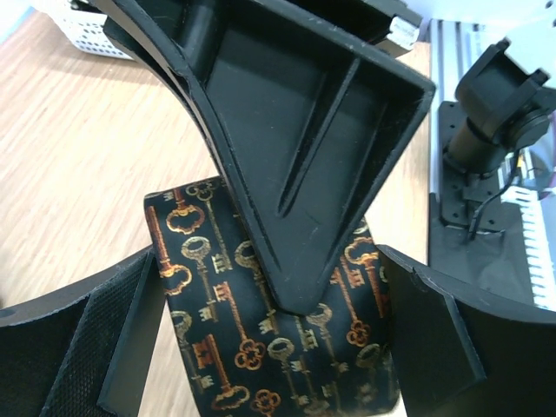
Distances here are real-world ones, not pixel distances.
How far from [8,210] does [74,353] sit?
429 millimetres

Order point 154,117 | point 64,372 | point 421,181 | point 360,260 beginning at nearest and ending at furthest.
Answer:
point 64,372 < point 360,260 < point 421,181 < point 154,117

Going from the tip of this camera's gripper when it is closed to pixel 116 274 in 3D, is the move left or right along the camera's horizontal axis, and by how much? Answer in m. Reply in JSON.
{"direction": "left", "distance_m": 0.046}

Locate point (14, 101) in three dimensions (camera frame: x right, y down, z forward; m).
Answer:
(-0.389, -0.161, 0.496)

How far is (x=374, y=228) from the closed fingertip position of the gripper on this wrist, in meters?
0.270

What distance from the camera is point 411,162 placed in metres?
0.441

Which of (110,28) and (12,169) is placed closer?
(110,28)

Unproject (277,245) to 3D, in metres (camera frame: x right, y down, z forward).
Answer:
(0.000, 0.011, 0.105)

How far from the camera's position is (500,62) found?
0.313m

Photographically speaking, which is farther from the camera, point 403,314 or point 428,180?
point 428,180

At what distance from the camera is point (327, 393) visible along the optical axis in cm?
11.9

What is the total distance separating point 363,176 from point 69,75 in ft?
1.905

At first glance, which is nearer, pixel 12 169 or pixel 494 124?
pixel 494 124

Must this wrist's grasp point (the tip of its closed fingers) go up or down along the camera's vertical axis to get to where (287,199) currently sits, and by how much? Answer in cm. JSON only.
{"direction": "up", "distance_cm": 2.2}

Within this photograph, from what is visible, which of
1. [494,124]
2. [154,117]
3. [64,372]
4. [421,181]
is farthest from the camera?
[154,117]

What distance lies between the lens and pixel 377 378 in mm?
122

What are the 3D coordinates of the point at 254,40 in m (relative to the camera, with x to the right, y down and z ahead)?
(-0.007, -0.046, 0.093)

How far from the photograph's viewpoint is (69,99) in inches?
19.57

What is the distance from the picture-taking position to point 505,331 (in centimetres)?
6.4

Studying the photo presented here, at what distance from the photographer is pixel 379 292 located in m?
0.119

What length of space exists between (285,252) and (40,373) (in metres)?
0.066

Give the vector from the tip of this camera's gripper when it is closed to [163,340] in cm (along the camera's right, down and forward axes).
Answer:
(-10.9, 10.8, 18.2)

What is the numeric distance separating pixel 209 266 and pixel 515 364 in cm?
8.2

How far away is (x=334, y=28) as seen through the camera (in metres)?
0.083

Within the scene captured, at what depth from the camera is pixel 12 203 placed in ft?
1.338

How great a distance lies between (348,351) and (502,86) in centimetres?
31.4

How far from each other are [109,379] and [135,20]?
0.304 ft
